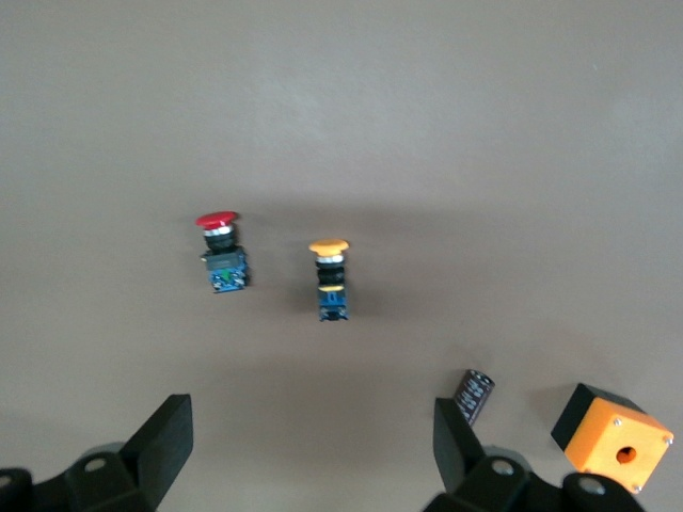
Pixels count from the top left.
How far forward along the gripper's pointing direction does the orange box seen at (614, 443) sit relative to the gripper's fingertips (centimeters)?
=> Approximately 24.2 cm.
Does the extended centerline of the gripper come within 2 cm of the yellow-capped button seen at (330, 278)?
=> Yes
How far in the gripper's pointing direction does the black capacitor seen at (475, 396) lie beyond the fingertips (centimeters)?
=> I'd say 27.3 cm.
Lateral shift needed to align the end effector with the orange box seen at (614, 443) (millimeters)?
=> About 294 mm to the right.
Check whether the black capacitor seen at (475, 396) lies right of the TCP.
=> Yes
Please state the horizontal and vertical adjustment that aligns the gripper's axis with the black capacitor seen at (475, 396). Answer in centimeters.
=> Aligning the claw with the black capacitor seen at (475, 396) in the end effector's frame takes 15.7 cm to the right and 12.5 cm down.
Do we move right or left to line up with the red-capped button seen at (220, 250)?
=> Going by the photo, left.
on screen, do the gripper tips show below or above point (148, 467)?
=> The gripper tips appear above point (148, 467) in the image.
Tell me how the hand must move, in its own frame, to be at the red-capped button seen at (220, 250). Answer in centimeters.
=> It's 11.1 cm to the left, 3.8 cm up and 25.8 cm forward.
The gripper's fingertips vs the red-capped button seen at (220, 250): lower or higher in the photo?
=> The gripper's fingertips are lower in the photo.
